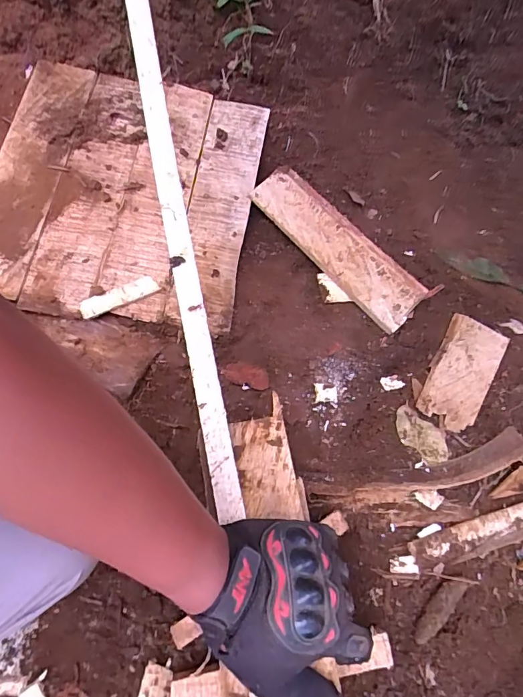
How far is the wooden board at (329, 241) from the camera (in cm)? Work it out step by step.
Edges: (261, 183), (410, 313)
Actual size ≈ 27.7 cm
Apparent size = √((410 − 261)² + (313 − 183)²) = 198 px
Focal length ≈ 450 px
Distance = focal length × actual size / apparent size = 450 × 27.7 / 198 = 63.0 cm
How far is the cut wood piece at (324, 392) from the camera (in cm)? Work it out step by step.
Edges: (315, 394), (337, 394)
Actual size ≈ 2.7 cm
Apparent size = 337 − 315 = 22 px
Distance = focal length × actual size / apparent size = 450 × 2.7 / 22 = 55.2 cm
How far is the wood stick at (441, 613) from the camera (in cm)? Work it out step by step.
Edges: (457, 580), (417, 644)
Actual size ≈ 7.2 cm
Apparent size = √((457 − 417)² + (644 − 580)²) = 75 px
Distance = focal length × actual size / apparent size = 450 × 7.2 / 75 = 43.2 cm
